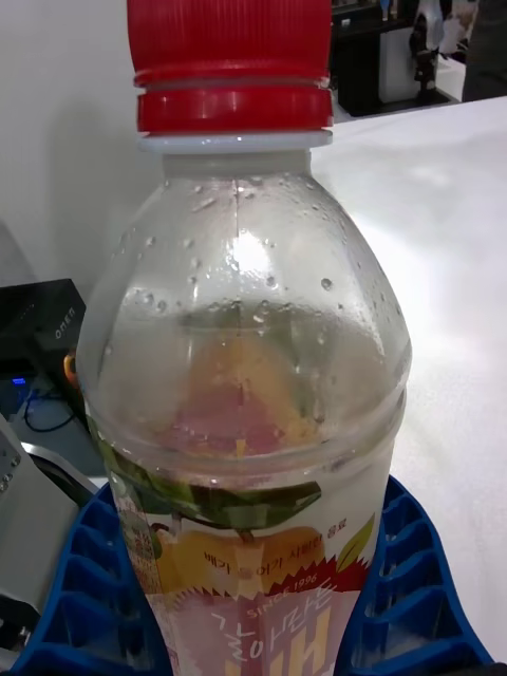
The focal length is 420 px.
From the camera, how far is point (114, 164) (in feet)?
3.003

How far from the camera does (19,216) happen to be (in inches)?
39.37

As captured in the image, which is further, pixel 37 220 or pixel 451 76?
pixel 451 76

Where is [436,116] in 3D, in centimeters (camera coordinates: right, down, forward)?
(33.7, -40.4, 73.8)

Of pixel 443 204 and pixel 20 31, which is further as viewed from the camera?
pixel 20 31

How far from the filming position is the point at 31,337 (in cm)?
89.1

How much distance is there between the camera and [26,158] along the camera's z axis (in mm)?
905

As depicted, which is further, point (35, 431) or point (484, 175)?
point (35, 431)

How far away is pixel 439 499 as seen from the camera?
234 mm

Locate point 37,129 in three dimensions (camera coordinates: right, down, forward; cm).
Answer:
(-44.6, -44.7, 86.5)

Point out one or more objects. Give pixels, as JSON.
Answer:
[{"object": "bottle", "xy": [245, 401]}]

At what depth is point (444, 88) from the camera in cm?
213.5

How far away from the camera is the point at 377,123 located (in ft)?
2.505

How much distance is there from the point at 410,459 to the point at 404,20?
233.4 cm

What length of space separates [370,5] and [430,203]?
2.130m

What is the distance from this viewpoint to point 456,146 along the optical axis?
61.9cm

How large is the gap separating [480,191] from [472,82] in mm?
638

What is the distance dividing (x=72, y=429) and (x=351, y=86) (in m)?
2.111
